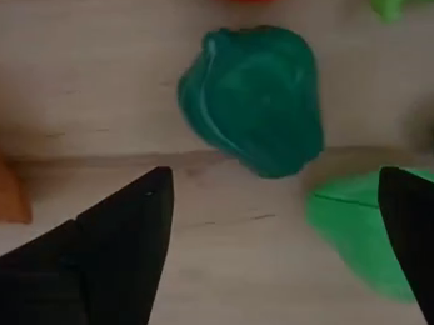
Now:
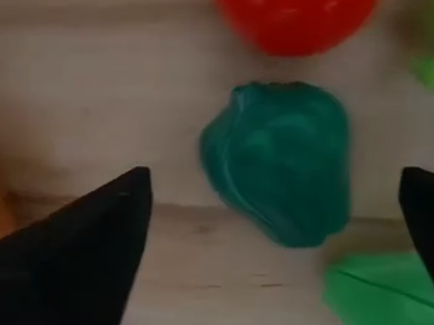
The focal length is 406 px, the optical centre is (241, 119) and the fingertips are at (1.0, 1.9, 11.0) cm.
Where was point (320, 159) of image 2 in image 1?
[292, 95]
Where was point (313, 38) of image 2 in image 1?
out of view
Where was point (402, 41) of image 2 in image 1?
out of view
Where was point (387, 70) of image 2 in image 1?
[348, 5]
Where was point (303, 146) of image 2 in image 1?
[272, 83]
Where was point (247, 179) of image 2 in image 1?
[226, 120]
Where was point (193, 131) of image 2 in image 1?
[170, 82]
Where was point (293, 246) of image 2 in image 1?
[275, 177]
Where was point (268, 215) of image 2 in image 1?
[250, 152]
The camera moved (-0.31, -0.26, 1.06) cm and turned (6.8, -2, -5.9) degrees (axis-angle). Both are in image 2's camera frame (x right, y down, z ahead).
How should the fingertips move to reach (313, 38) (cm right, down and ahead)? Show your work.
Match in image 1: out of view, so can't triangulate
Depth by eye ≈ 12.1 cm
Right of the camera = (x − centre x) × depth / focal length = (313 − 241) × 12.1 / 406 = 2.1 cm
Down from the camera = (y − centre y) × depth / focal length = (38 − 119) × 12.1 / 406 = -2.4 cm
Offset = (right, down, depth) − fingertips = (2.1, -2.4, 12.1) − (1.0, 1.9, 11.0) = (1.1, -4.3, 1.1) cm
Between the fingers? no
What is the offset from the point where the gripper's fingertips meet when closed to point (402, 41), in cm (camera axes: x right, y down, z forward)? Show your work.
Match in image 1: out of view, so can't triangulate
Depth by eye ≈ 15.0 cm
Right of the camera = (x − centre x) × depth / focal length = (402 − 241) × 15.0 / 406 = 5.9 cm
Down from the camera = (y − centre y) × depth / focal length = (41 − 119) × 15.0 / 406 = -2.9 cm
Offset = (right, down, depth) − fingertips = (5.9, -2.9, 15.0) − (1.0, 1.9, 11.0) = (4.9, -4.8, 4.0) cm
Between the fingers? no
